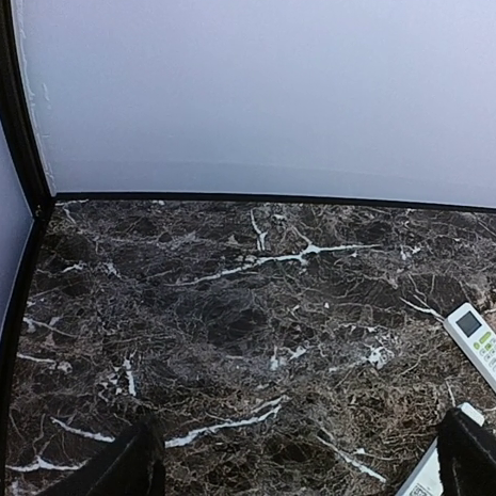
### How big is the gap between the gripper tips and the small white remote control at 475,336?
16.0 inches

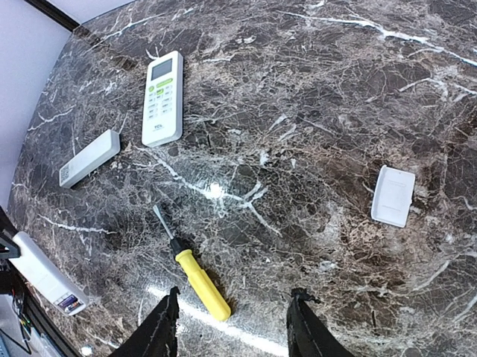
### How big is the gap between the gripper tips and the small white remote control at 162,98?
11.0 inches

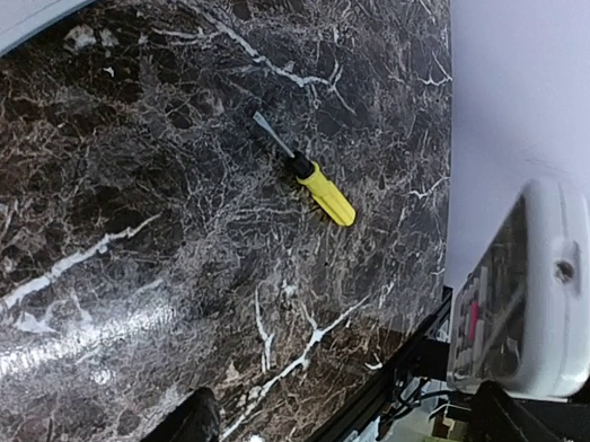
### How big is the gap between the gripper tips and the yellow-handled screwdriver?
7.9 inches

